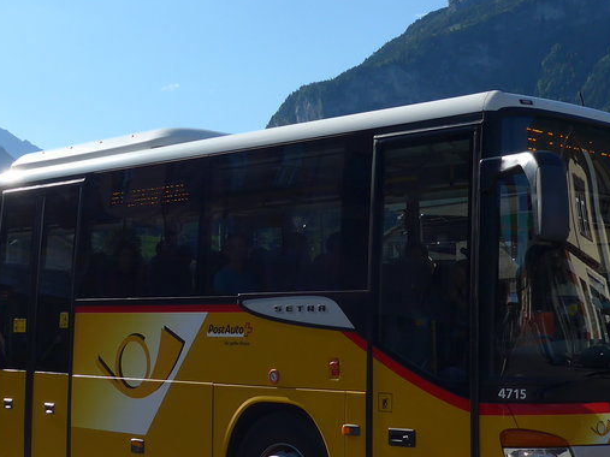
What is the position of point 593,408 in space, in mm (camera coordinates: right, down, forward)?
(1651, 1030, 7074)

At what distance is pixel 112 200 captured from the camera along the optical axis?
1016cm

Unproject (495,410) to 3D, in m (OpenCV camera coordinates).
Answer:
(1.08, 1.04, 7.02)

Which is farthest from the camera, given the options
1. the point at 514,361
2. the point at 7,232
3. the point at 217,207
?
the point at 7,232

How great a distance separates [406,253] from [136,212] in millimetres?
2978

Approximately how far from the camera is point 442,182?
24.6ft

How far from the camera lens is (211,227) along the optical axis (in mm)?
9071

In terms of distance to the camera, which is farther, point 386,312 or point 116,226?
point 116,226

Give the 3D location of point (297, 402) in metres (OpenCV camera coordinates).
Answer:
(-0.05, 1.17, 8.16)

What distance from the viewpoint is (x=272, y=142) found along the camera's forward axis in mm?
8768

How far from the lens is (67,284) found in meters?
10.5

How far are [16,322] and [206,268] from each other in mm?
2883

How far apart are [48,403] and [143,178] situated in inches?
89.8

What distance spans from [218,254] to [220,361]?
31.2 inches

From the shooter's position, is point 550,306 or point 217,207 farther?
point 217,207

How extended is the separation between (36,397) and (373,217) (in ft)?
14.2

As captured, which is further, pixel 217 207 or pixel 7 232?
pixel 7 232

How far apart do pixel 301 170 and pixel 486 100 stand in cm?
161

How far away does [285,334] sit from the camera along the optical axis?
328 inches

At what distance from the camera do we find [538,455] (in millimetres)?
6962

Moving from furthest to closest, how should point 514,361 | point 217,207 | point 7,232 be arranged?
point 7,232
point 217,207
point 514,361

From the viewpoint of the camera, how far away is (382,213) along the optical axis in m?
7.85

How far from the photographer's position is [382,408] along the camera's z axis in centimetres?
762
